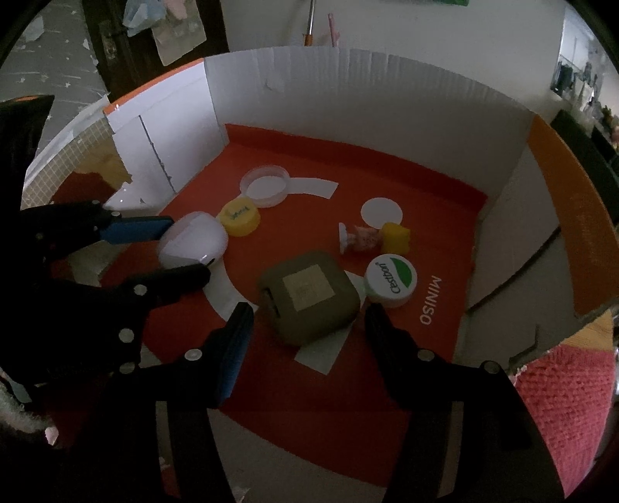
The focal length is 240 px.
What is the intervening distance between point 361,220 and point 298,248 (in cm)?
5.2

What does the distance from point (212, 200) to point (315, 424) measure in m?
0.187

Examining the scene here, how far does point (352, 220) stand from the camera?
0.175 meters

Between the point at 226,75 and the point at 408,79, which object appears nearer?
the point at 408,79

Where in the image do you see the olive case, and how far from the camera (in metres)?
(310,296), 0.122 metres

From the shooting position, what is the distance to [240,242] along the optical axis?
169 millimetres

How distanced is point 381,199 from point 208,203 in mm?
147

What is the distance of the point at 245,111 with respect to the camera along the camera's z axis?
20.2 centimetres

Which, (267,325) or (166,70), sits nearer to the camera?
(267,325)

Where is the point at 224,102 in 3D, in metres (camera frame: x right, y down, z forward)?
(-0.084, -0.147, 0.199)

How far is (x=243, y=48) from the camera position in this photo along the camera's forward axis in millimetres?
1035

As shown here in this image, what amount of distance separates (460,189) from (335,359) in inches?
6.12

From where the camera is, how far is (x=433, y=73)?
4.36 inches

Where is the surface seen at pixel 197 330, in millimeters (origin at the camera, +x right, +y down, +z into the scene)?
(-70, 53, 133)

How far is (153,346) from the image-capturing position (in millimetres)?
124

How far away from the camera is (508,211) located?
11.2 centimetres

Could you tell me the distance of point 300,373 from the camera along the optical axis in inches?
4.61

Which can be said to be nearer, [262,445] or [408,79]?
[262,445]
